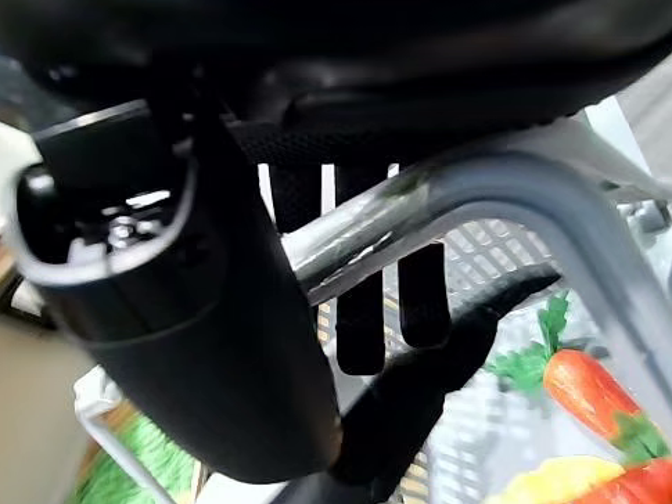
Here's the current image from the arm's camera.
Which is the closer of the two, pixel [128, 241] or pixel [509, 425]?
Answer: Pixel [128, 241]
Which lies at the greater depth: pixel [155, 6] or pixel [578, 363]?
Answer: Pixel [578, 363]
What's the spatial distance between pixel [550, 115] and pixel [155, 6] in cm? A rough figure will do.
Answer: 5 centimetres
